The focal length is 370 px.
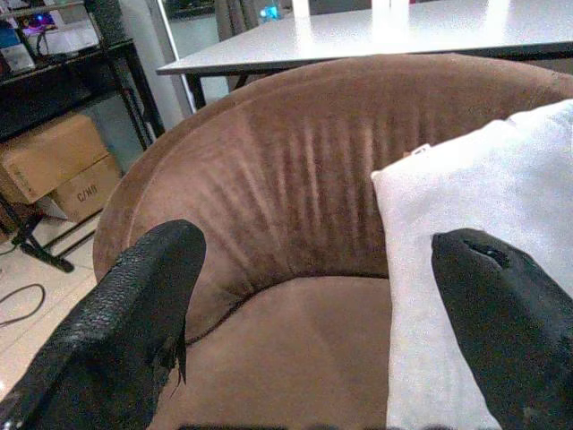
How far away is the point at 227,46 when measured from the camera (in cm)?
105.5

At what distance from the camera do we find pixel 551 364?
61mm

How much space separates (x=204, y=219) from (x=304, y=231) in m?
0.180

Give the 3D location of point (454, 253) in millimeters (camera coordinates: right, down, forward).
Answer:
(40, 9, 89)

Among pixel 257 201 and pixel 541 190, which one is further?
pixel 257 201

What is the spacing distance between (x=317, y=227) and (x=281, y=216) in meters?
0.068

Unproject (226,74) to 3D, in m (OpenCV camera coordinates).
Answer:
(-0.158, -0.343, 0.891)

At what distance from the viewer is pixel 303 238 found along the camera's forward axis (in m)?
0.672

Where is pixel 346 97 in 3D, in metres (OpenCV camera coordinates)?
(0.093, -0.201, 0.622)

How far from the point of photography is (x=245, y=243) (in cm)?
65.6

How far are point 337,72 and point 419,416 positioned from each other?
0.533 m

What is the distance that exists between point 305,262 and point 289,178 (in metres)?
0.168

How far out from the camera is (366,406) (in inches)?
18.92

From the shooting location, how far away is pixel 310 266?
70.3 cm

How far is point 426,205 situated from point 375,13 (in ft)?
2.881

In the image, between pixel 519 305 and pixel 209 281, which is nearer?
pixel 519 305

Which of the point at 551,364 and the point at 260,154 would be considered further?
the point at 260,154

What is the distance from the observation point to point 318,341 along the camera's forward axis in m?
0.581

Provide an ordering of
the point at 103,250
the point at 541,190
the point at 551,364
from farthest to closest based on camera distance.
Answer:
the point at 103,250, the point at 541,190, the point at 551,364

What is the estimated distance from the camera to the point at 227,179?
2.059 ft

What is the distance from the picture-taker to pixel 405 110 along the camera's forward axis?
0.592m

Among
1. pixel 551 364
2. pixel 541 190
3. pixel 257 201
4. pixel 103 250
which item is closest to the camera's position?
pixel 551 364

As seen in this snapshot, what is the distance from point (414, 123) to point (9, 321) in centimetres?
148.2
